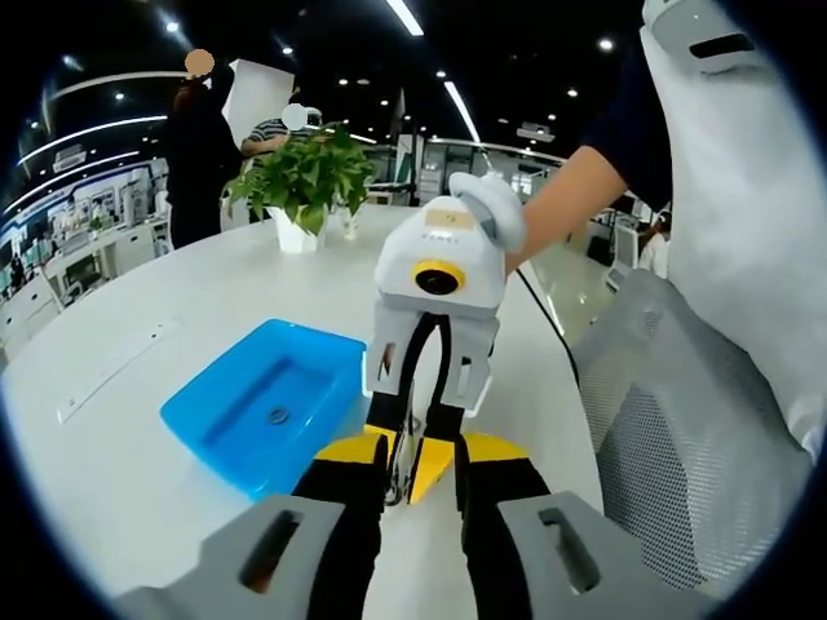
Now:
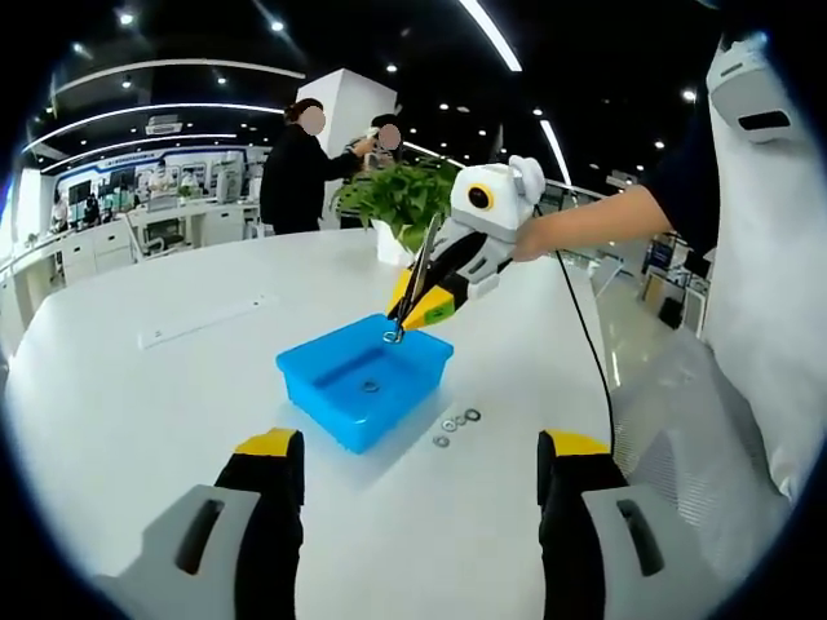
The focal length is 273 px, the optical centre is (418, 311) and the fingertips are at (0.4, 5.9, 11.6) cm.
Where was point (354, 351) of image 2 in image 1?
[255, 372]
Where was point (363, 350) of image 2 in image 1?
[266, 367]
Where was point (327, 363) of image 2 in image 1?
[223, 399]
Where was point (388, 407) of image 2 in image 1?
[300, 442]
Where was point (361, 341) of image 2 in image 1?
[261, 357]
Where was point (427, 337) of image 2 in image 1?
[336, 338]
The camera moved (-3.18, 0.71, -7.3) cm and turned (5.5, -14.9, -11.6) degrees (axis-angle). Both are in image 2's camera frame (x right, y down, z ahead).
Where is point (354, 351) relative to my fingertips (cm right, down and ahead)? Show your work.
Match in image 1: (255, 372)
Lens distortion: too large to triangulate
Estimated depth ~ 34.7 cm
Right of the camera ~ -8.3 cm
Down from the camera ~ 5.3 cm
Offset = (right, down, depth) - fingertips = (-8.3, 5.3, 34.7) - (0.4, 5.9, 11.6) = (-8.7, -0.6, 23.1) cm
Between the fingers? no
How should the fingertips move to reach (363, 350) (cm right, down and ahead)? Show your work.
Match in image 1: (266, 367)
Lens distortion: too large to triangulate
Estimated depth ~ 36.2 cm
Right of the camera ~ -7.4 cm
Down from the camera ~ 5.3 cm
Offset = (right, down, depth) - fingertips = (-7.4, 5.3, 36.2) - (0.4, 5.9, 11.6) = (-7.8, -0.6, 24.6) cm
Between the fingers? no
